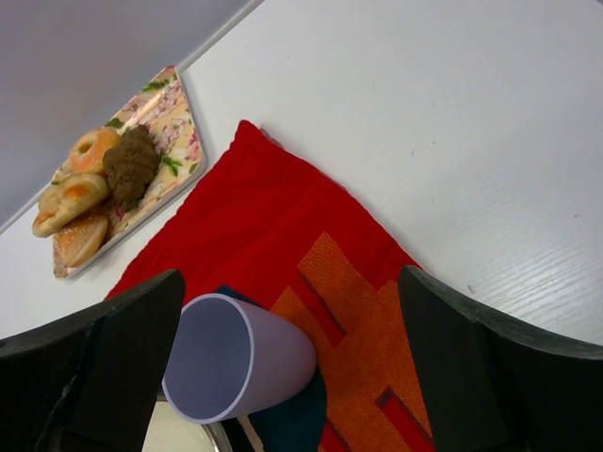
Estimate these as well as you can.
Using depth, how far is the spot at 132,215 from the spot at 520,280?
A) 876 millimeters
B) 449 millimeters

B) 449 millimeters

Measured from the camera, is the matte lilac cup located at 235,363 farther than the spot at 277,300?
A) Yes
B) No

B) No

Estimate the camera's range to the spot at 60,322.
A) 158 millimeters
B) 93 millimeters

B) 93 millimeters

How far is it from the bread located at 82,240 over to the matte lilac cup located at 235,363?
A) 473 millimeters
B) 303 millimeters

B) 303 millimeters

